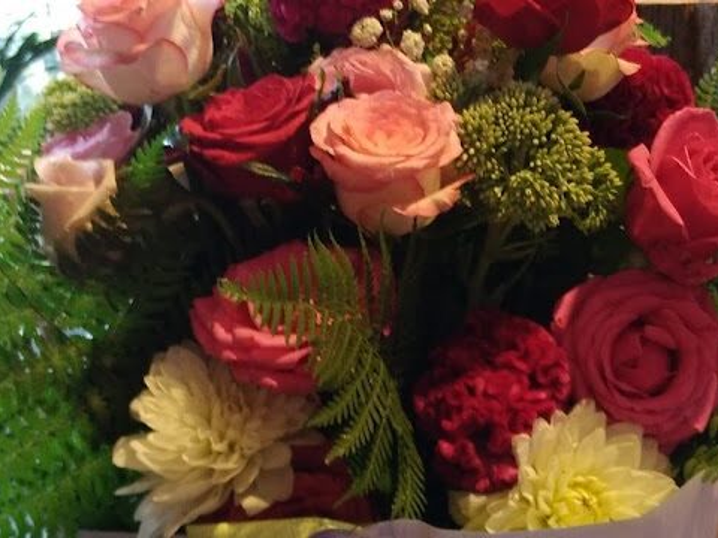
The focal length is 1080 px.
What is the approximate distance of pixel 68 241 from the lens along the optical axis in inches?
21.9

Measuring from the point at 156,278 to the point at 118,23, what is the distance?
13 centimetres

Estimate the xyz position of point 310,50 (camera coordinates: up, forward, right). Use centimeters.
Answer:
(12, 59, -3)

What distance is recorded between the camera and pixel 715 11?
127cm

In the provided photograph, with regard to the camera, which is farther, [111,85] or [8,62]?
[8,62]

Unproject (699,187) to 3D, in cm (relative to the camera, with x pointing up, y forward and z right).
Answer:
(4, 52, 16)

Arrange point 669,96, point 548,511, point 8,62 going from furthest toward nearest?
point 8,62 > point 669,96 > point 548,511

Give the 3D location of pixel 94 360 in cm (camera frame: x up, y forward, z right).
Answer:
(-5, 56, -14)

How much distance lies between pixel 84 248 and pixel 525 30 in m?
0.24

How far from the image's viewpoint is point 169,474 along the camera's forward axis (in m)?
0.49

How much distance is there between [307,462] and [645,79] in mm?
265

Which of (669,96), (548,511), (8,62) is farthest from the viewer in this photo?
(8,62)

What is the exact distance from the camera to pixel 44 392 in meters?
0.54

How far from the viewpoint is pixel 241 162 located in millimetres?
501

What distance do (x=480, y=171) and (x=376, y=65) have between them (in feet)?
0.28

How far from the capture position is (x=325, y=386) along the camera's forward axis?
1.62ft

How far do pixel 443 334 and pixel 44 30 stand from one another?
111cm

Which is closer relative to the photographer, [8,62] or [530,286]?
[530,286]

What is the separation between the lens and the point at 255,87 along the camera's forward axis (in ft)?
1.75

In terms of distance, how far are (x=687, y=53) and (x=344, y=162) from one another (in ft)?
2.97

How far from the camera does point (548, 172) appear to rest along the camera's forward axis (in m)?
0.49

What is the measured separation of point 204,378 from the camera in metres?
0.52

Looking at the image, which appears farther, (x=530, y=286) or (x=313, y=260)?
(x=530, y=286)
